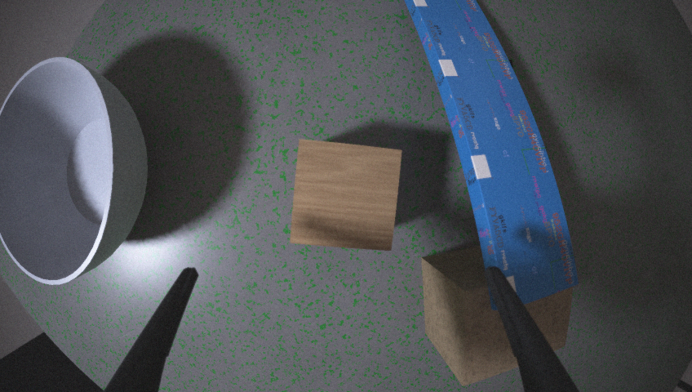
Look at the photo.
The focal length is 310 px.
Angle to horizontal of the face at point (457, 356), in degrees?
About 90 degrees.

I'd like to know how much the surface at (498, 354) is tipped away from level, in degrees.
About 0 degrees.

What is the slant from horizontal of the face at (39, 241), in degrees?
About 78 degrees.

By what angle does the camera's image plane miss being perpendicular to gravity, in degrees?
About 6 degrees.

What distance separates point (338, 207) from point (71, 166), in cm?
About 20.4 cm.

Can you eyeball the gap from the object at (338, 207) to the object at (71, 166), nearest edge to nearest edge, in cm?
About 8.4 cm.

